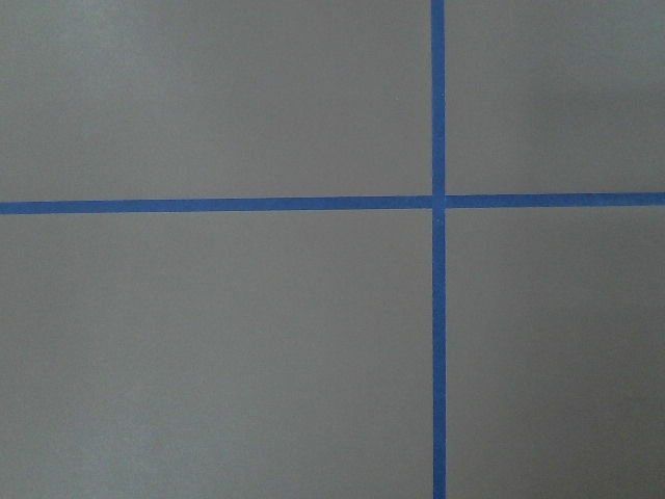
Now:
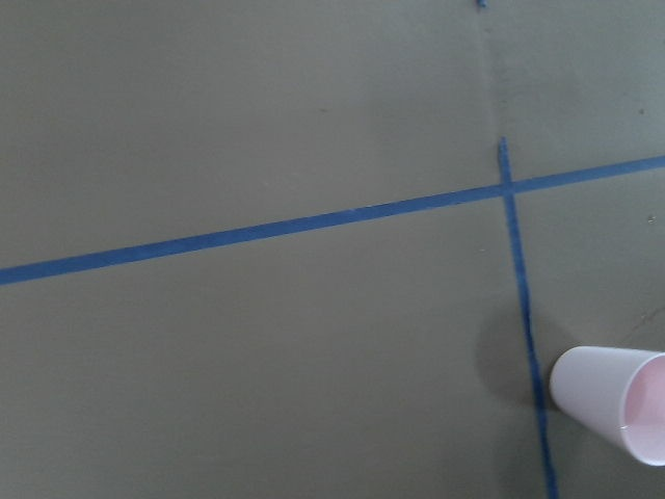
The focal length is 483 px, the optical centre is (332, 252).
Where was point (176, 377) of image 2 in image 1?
[618, 310]
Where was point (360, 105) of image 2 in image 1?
out of view
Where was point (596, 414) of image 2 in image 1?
out of view
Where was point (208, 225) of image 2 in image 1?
out of view
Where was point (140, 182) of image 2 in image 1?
[629, 131]
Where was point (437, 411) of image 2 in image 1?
out of view
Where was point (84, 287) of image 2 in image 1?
[561, 214]
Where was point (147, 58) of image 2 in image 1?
[659, 17]
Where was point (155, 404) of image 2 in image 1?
[595, 329]
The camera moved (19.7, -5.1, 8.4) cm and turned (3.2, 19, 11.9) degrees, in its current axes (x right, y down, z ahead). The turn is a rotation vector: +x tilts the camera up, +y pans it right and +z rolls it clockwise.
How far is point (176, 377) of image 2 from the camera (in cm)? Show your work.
Match in image 1: (618, 310)
Lens distortion: small
Without the rotation = (618, 310) rotated by (-3.2, -19, -11.9) degrees = (441, 291)
Disparity in x = 441 − 176 = 265 px
Pixels from centre = 441 − 332 = 109 px
Depth = (focal length × move right − pixels from centre × move ahead) ÷ disparity = (483 × 19.7 − 109 × 8.4) ÷ 265 = (9515.1 − 915.6) ÷ 265 = 8599.5 ÷ 265 = 32.5 cm
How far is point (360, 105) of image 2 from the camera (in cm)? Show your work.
Match in image 1: out of view, so can't triangulate
Estimated depth ≈ 36.2 cm
